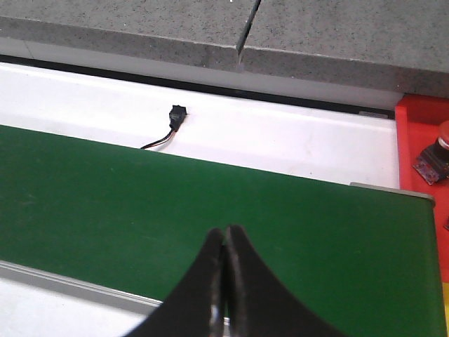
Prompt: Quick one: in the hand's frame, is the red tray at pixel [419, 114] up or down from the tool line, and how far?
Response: 3.3cm down

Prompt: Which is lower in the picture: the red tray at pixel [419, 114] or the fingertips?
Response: the fingertips

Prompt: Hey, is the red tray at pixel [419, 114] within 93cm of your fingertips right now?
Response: yes

